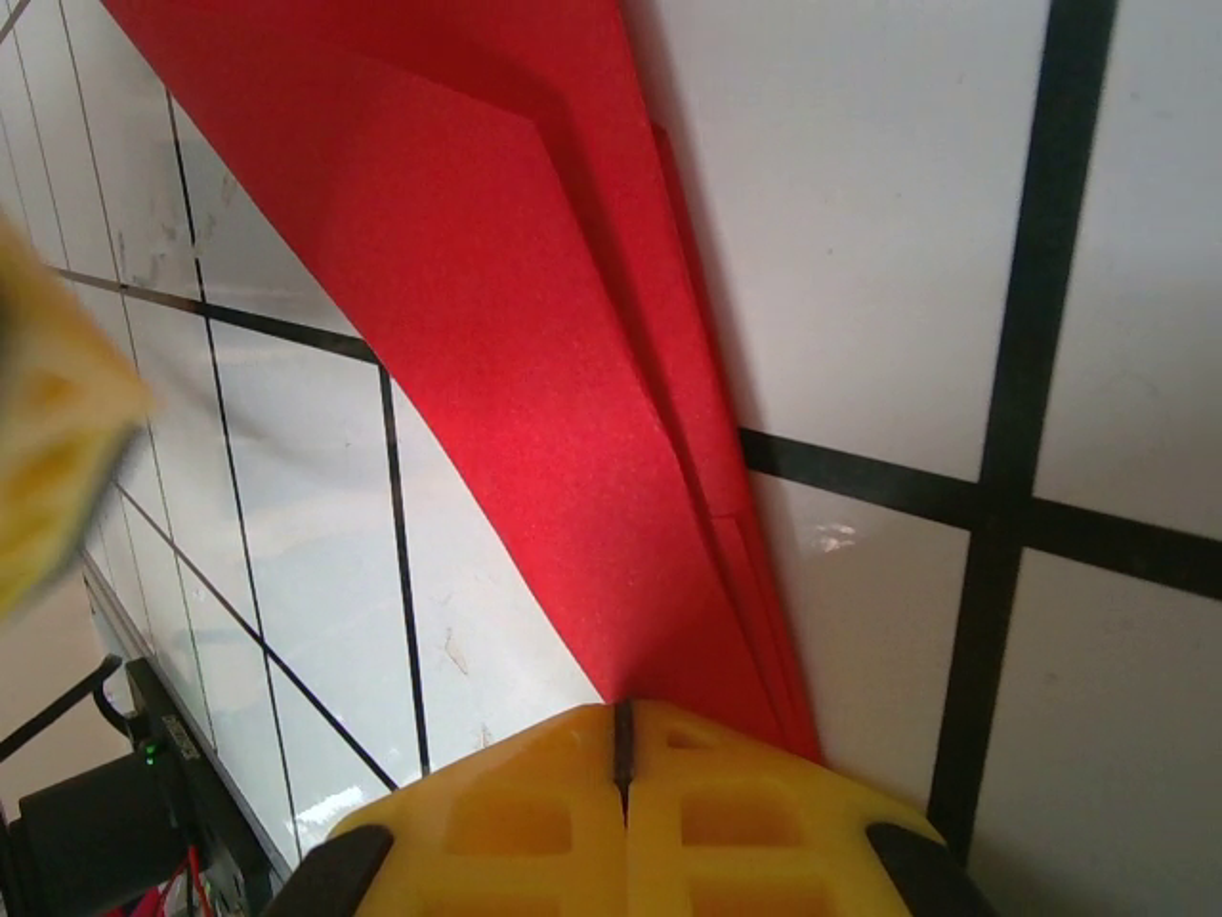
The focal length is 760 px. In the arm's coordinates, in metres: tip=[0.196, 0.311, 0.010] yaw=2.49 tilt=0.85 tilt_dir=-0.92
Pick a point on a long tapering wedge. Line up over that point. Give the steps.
Long tapering wedge: at (518, 325)
Going straight down, the gripper lands at: (650, 731)
Error right in the image: about -0.011 m
Error up in the image: about 0.051 m
Image right, in the arm's axes = (cos(yaw), sin(yaw)) = (cos(2.49), sin(2.49)) = (-0.795, 0.606)
Image up, in the arm's axes = (-sin(yaw), cos(yaw)) = (-0.606, -0.795)
Move = error right * image right + error up * image up = -0.011 * (-0.795, 0.606) + 0.051 * (-0.606, -0.795) = (-0.022, -0.047) m
Target = tip + move = (0.196, 0.311) + (-0.022, -0.047) = (0.174, 0.264) m
Distance to move = sqrt((-0.022)^2 + (-0.047)^2) = 0.052 m
Lined up before moving (within 0.02 m)? 0.052 >= 0.02, so no
